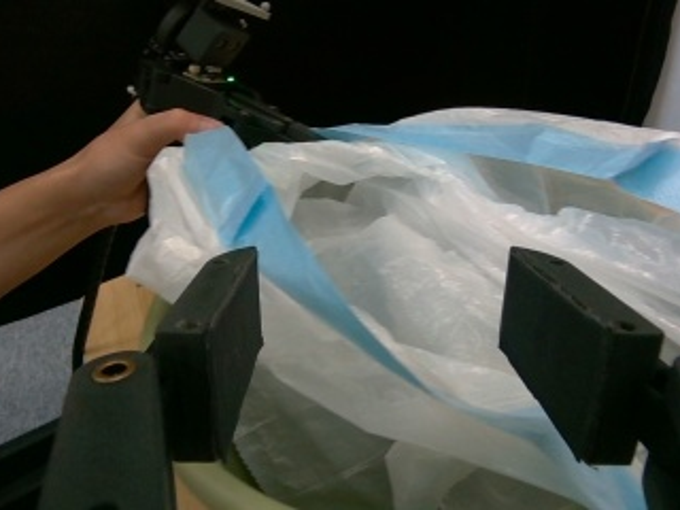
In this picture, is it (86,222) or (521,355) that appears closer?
(521,355)

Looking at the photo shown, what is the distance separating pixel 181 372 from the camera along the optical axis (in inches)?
2.77

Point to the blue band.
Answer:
[317,287]

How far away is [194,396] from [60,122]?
113.6 centimetres

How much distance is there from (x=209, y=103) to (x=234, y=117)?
1.8 cm

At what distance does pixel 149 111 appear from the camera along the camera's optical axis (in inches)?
11.99

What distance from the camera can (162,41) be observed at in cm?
31.0

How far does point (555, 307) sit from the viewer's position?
0.083 metres

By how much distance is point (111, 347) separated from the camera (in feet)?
1.537

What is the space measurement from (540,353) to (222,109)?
0.845 ft

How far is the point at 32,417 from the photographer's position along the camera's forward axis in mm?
1226

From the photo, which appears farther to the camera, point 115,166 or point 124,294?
point 124,294

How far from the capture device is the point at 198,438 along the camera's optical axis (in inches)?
2.91

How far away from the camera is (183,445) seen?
0.244 feet

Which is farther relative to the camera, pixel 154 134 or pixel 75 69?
pixel 75 69

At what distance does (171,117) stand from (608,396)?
280mm

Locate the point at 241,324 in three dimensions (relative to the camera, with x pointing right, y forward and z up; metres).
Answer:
(-0.018, 0.087, -0.013)

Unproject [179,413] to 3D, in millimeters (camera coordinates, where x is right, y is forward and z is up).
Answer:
(-25, 72, -25)
